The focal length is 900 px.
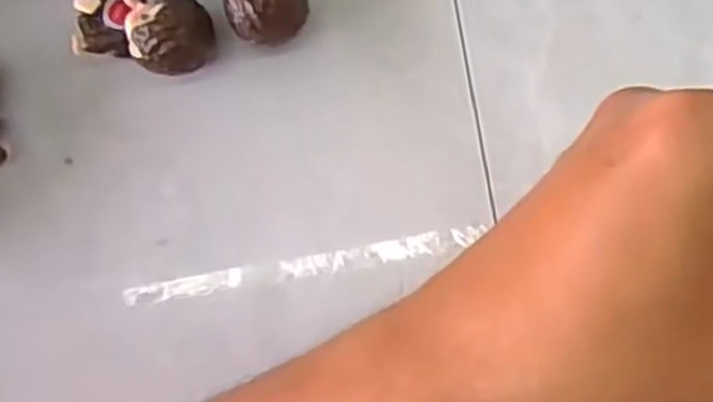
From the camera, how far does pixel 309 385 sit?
213 mm

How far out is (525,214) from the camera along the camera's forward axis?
0.22 metres

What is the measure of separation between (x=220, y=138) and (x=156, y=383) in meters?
0.08

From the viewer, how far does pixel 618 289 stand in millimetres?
189

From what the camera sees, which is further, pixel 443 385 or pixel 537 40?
pixel 537 40

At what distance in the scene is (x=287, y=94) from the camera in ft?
0.94

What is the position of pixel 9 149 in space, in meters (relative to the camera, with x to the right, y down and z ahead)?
(-0.112, -0.017, 0.301)

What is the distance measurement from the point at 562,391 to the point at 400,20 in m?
0.14

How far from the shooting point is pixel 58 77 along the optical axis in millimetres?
303

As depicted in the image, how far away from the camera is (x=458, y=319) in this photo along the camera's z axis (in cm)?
20.7

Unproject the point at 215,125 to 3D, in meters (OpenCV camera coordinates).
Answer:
(-0.044, -0.024, 0.288)

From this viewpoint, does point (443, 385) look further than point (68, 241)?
No

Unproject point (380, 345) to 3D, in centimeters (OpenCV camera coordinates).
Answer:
(0.6, 3.4, 21.3)

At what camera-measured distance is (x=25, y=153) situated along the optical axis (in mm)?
302

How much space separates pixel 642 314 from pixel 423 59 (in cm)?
12.4

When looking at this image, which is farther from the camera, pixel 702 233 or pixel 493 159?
pixel 493 159

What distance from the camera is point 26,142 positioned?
0.993 ft

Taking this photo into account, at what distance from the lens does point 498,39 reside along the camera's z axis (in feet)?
0.92

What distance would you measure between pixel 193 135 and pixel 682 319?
0.16 metres

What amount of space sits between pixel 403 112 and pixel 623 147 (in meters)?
0.10

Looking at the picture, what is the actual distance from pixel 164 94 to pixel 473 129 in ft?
0.32
